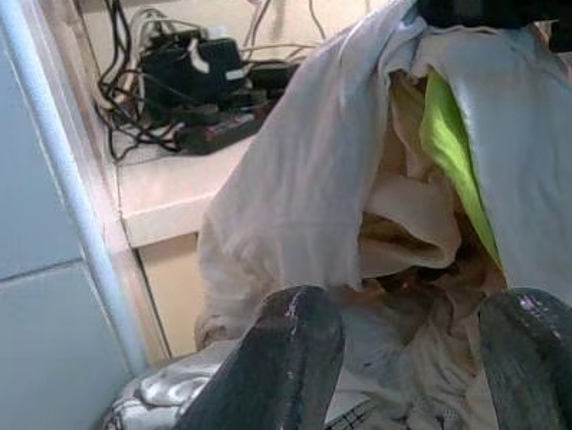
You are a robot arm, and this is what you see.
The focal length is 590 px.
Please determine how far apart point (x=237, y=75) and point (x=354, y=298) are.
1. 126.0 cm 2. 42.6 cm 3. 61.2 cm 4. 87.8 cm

3.

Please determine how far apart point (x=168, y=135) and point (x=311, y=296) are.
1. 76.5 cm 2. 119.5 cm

1.

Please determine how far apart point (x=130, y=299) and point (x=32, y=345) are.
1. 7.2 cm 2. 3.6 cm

1.

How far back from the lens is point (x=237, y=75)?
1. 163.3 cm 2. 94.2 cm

2.

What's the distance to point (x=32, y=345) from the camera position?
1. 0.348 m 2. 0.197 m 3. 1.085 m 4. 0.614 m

1.

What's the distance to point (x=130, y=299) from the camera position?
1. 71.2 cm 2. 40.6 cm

2.

